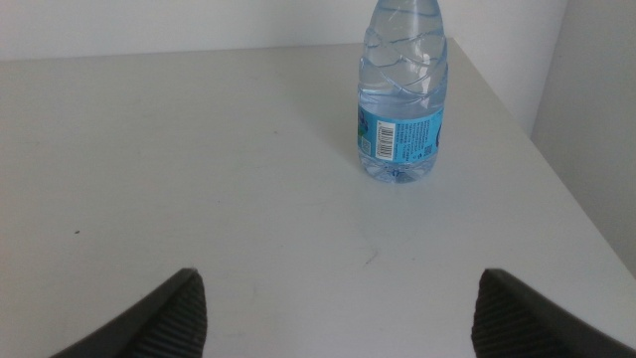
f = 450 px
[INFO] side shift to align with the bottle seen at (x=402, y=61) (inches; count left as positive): -2
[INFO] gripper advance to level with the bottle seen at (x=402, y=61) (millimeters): 216
